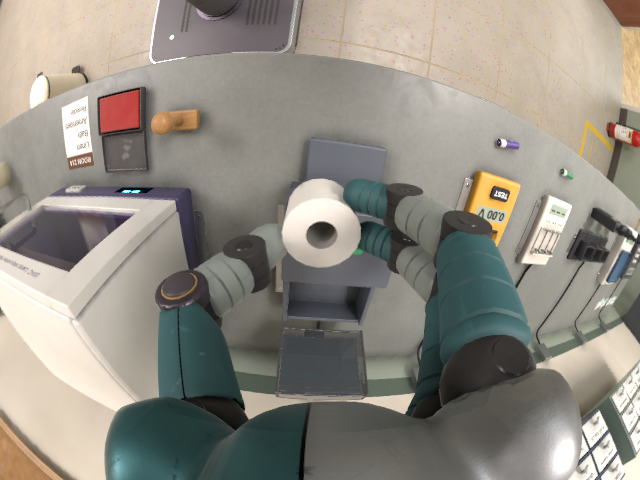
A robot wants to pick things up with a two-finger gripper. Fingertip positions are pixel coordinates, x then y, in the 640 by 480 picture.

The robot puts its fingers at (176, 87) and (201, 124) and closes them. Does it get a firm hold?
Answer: No

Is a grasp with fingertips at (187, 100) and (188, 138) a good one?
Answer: No

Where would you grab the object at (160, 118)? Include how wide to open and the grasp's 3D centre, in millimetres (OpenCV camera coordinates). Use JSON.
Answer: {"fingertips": [[168, 104], [171, 140]], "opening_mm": 50, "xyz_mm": [-202, -158, 262]}

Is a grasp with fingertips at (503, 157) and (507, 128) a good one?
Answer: Yes

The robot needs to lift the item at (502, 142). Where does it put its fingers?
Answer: [[505, 153], [507, 133]]

